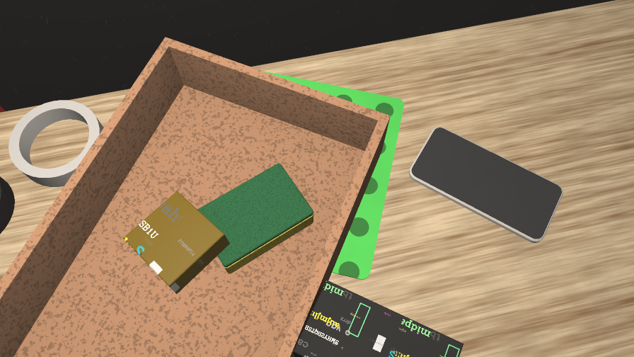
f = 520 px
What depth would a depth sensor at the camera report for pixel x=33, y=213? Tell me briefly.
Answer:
The camera is separated from pixel x=33, y=213 by 0.568 meters.
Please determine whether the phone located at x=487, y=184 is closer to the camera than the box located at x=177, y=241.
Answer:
No
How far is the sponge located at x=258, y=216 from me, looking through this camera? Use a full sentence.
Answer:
The image puts the sponge located at x=258, y=216 at a depth of 0.529 meters.
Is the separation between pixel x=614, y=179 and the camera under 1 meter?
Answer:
Yes
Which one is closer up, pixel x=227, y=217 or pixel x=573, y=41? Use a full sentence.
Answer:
Of pixel x=227, y=217 and pixel x=573, y=41, the one in front from the camera's view is pixel x=227, y=217.
